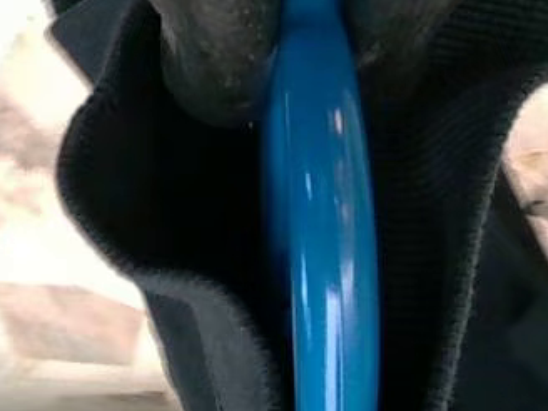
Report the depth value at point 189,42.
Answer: Approximately 0.069 m
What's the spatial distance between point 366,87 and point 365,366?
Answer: Approximately 0.031 m
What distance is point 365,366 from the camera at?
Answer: Approximately 0.071 m
